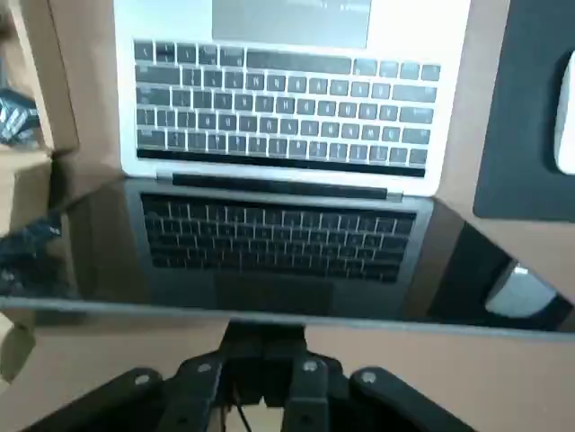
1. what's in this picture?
an open silver laptop seen upside down on a light brown table, with its dark screen reflecting the keyboard, a white mouse on a dark pad to the right, a cardboard box to the left and a black gripper at the bottom.
2. Find the real distance, not the image one, between the keyboard @ (283,108) and pixel (561,135).
252 mm
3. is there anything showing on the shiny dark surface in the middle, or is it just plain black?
it shows a mirror-like reflection of the keys and nearby things.
4. How far into the scene is the keyboard @ (283,108), counting from the camera?
317 mm
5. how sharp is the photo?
a bit soft and low-res
